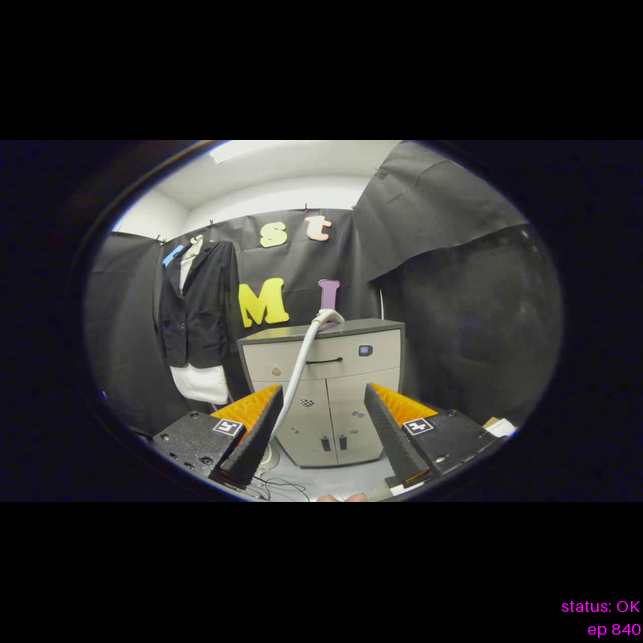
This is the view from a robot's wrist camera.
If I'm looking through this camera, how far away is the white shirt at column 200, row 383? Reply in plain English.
The white shirt at column 200, row 383 sits 46.8 cm from the camera.
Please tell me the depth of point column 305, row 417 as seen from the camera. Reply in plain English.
The distance between the lens and point column 305, row 417 is 49.8 cm.
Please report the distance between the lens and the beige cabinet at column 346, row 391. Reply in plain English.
The estimated depth of the beige cabinet at column 346, row 391 from the camera is 49.3 cm.
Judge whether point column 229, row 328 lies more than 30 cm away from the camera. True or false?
True.
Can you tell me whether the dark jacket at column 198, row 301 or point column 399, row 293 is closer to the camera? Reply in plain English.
Between the dark jacket at column 198, row 301 and point column 399, row 293, the one more in the foreground is the dark jacket at column 198, row 301.
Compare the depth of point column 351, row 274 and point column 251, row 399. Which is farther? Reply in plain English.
Seen from the camera, of point column 351, row 274 and point column 251, row 399 the further one is point column 351, row 274.
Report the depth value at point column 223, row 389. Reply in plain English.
Point column 223, row 389 sits 48.4 cm from the camera.
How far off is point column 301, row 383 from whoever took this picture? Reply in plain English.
The distance from the camera to point column 301, row 383 comes out to 48.3 cm.
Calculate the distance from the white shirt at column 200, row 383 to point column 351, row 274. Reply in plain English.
The vector from the white shirt at column 200, row 383 to point column 351, row 274 has a length of 111.5 cm.
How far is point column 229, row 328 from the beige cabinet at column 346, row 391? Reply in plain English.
The distance of point column 229, row 328 from the beige cabinet at column 346, row 391 is about 51.1 cm.
